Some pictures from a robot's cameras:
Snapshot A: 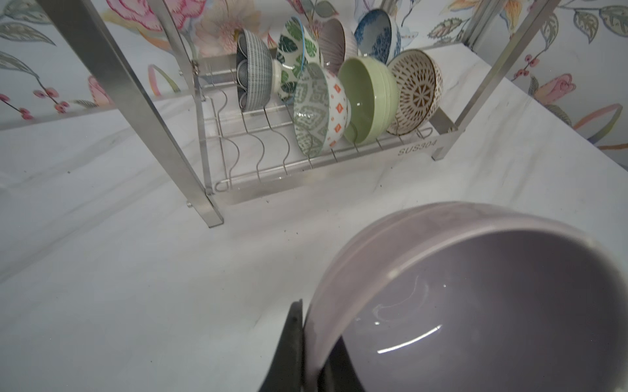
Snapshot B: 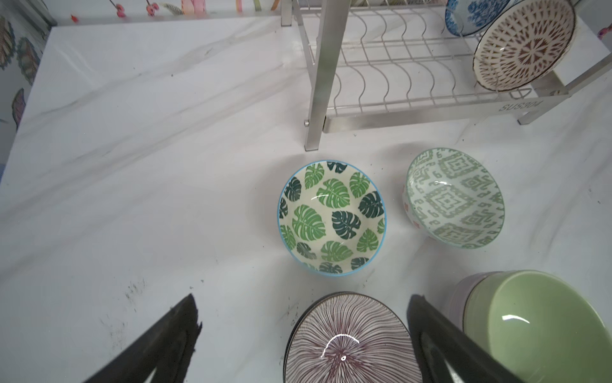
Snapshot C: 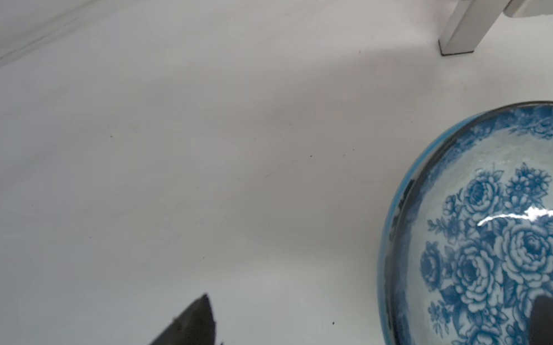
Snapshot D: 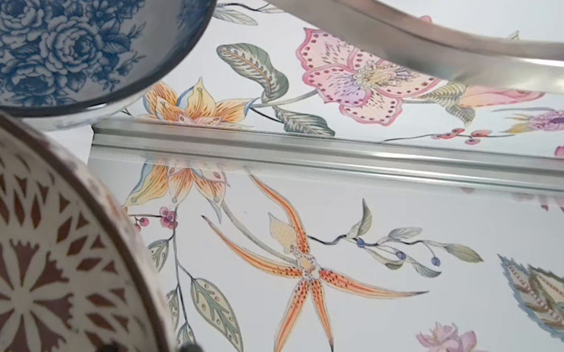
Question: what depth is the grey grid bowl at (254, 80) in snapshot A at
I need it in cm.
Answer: 31.8 cm.

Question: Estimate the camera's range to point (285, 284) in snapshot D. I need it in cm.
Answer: 54.9 cm.

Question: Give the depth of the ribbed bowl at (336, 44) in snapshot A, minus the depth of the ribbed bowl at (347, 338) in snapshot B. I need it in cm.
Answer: 16.1 cm.

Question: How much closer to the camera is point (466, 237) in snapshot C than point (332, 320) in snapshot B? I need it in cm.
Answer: 5.1 cm.

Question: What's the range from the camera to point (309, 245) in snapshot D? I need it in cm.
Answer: 57.0 cm.

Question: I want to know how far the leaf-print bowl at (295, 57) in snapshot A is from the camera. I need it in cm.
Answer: 41.1 cm.

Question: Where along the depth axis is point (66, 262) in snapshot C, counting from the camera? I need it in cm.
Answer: 21.7 cm.

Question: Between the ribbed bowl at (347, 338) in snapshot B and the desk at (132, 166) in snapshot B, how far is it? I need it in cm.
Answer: 34.3 cm.

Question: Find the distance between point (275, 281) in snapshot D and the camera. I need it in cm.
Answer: 54.7 cm.

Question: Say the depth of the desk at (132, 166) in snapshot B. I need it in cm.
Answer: 30.1 cm.

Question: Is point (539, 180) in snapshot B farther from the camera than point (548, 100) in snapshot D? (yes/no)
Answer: No.

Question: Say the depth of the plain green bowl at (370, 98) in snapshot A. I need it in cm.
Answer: 28.1 cm.

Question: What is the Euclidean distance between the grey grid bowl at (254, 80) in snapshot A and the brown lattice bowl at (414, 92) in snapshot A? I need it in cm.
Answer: 23.5 cm.

